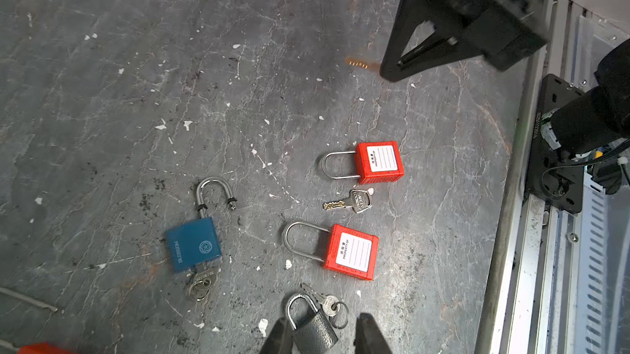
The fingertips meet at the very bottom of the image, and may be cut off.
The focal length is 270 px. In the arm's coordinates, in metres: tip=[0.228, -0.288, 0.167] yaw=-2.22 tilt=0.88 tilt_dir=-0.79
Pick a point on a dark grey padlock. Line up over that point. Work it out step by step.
Dark grey padlock: at (315, 337)
Going straight down, the gripper lands at: (292, 317)
Error right in the picture ≈ 0.019 m
Error up in the picture ≈ -0.015 m
Picture right, in the arm's axes = (cos(yaw), sin(yaw)) = (cos(-2.22), sin(-2.22)) = (-0.605, -0.797)
Picture up, in the arm's axes = (-sin(yaw), cos(yaw)) = (0.797, -0.605)
Move = error right · picture right + error up · picture up = 0.019 · (-0.605, -0.797) + (-0.015) · (0.797, -0.605) = (-0.023, -0.006) m
New position = tip + move = (0.228, -0.288) + (-0.023, -0.006) = (0.205, -0.294) m
Length of the move = √((-0.023)² + (-0.006)²) = 0.024 m
Lined up to begin with (within 0.02 m)? 0.024 ≥ 0.02, so no
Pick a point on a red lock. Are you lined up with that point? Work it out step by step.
Red lock: at (352, 246)
Going straight down, the gripper lands at: (292, 317)
Error right in the picture ≈ 0.052 m
Error up in the picture ≈ 0.055 m
Picture right, in the arm's axes = (cos(yaw), sin(yaw)) = (cos(-2.22), sin(-2.22)) = (-0.605, -0.797)
Picture up, in the arm's axes = (-sin(yaw), cos(yaw)) = (0.797, -0.605)
Move = error right · picture right + error up · picture up = 0.052 · (-0.605, -0.797) + 0.055 · (0.797, -0.605) = (0.012, -0.075) m
New position = tip + move = (0.228, -0.288) + (0.012, -0.075) = (0.240, -0.363) m
Length of the move = √(0.012² + (-0.075)²) = 0.076 m
Lined up (within 0.02 m)? 0.076 ≥ 0.02, so no
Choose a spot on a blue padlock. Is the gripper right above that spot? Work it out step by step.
Blue padlock: at (193, 240)
Going straight down, the gripper lands at: (292, 317)
Error right in the picture ≈ -0.087 m
Error up in the picture ≈ 0.058 m
Picture right, in the arm's axes = (cos(yaw), sin(yaw)) = (cos(-2.22), sin(-2.22)) = (-0.605, -0.797)
Picture up, in the arm's axes = (-sin(yaw), cos(yaw)) = (0.797, -0.605)
Move = error right · picture right + error up · picture up = -0.087 · (-0.605, -0.797) + 0.058 · (0.797, -0.605) = (0.099, 0.034) m
New position = tip + move = (0.228, -0.288) + (0.099, 0.034) = (0.327, -0.254) m
Length of the move = √(0.099² + 0.034²) = 0.105 m
Lined up (within 0.02 m)? 0.105 ≥ 0.02, so no
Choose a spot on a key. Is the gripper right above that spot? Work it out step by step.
Key: at (357, 202)
Going straight down, the gripper lands at: (292, 317)
Error right in the picture ≈ 0.065 m
Error up in the picture ≈ 0.102 m
Picture right, in the arm's axes = (cos(yaw), sin(yaw)) = (cos(-2.22), sin(-2.22)) = (-0.605, -0.797)
Picture up, in the arm's axes = (-sin(yaw), cos(yaw)) = (0.797, -0.605)
Move = error right · picture right + error up · picture up = 0.065 · (-0.605, -0.797) + 0.102 · (0.797, -0.605) = (0.042, -0.114) m
New position = tip + move = (0.228, -0.288) + (0.042, -0.114) = (0.270, -0.402) m
Length of the move = √(0.042² + (-0.114)²) = 0.121 m
Lined up (within 0.02 m)? 0.121 ≥ 0.02, so no
